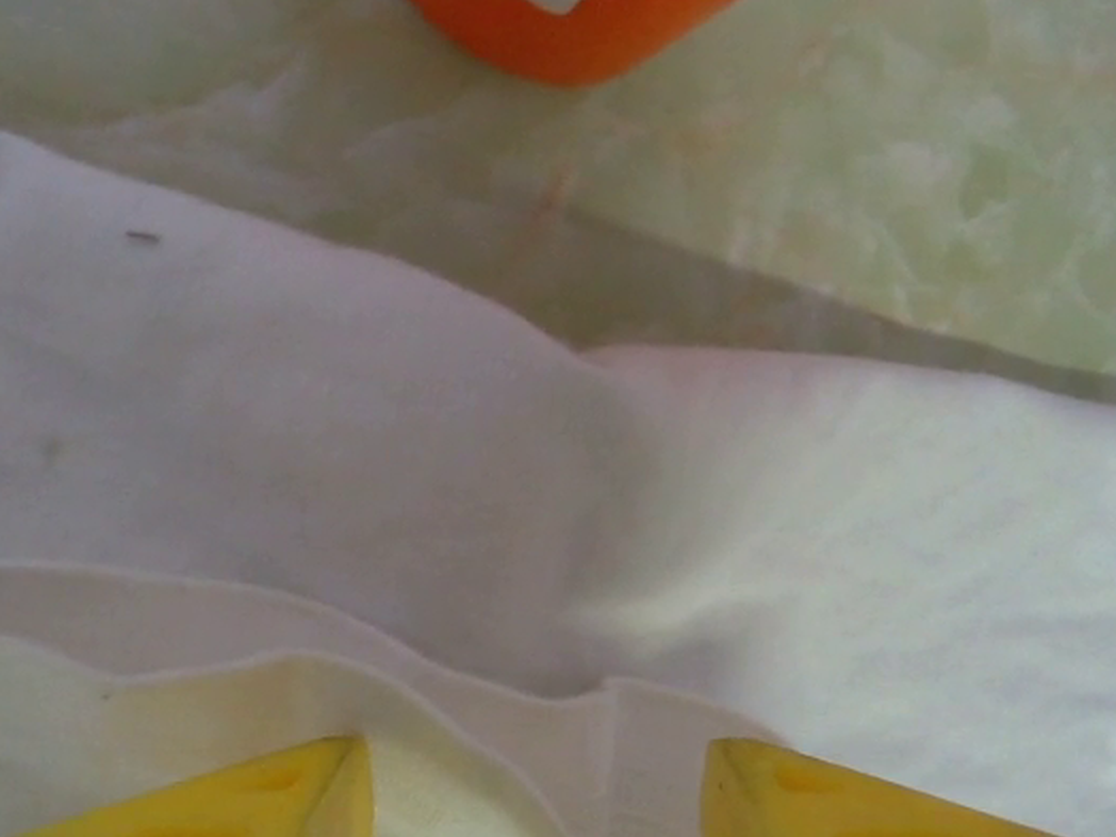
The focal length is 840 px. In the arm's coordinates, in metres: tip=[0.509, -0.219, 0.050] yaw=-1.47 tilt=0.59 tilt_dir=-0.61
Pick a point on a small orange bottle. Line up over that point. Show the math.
Small orange bottle: at (565, 20)
Where the gripper would land: (455, 654)
Offset right in the picture ≈ 0.006 m
Offset up in the picture ≈ 0.082 m
Picture right, in the arm's axes = (cos(yaw), sin(yaw)) = (cos(-1.47), sin(-1.47)) = (0.101, -0.995)
Picture up, in the arm's axes = (-sin(yaw), cos(yaw)) = (0.995, 0.101)
Move = offset right * picture right + offset up * picture up = 0.006 * (0.101, -0.995) + 0.082 * (0.995, 0.101) = (0.082, 0.002) m
Goal = tip + move = (0.509, -0.219) + (0.082, 0.002) = (0.591, -0.217) m
Distance to move = sqrt(0.082^2 + 0.002^2) = 0.082 m
Lined up before moving (within 0.02 m)? 0.082 >= 0.02, so no
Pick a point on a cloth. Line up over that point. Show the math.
Cloth: at (576, 567)
Where the gripper would land: (455, 654)
Offset right in the picture ≈ 0.020 m
Offset up in the picture ≈ 0.012 m
Picture right, in the arm's axes = (cos(yaw), sin(yaw)) = (cos(-1.47), sin(-1.47)) = (0.101, -0.995)
Picture up, in the arm's axes = (-sin(yaw), cos(yaw)) = (0.995, 0.101)
Move = offset right * picture right + offset up * picture up = 0.020 * (0.101, -0.995) + 0.012 * (0.995, 0.101) = (0.014, -0.019) m
Goal = tip + move = (0.509, -0.219) + (0.014, -0.019) = (0.523, -0.238) m
Distance to move = sqrt(0.014^2 + (-0.019)^2) = 0.024 m
Lined up before moving (within 0.02 m)? 0.024 >= 0.02, so no
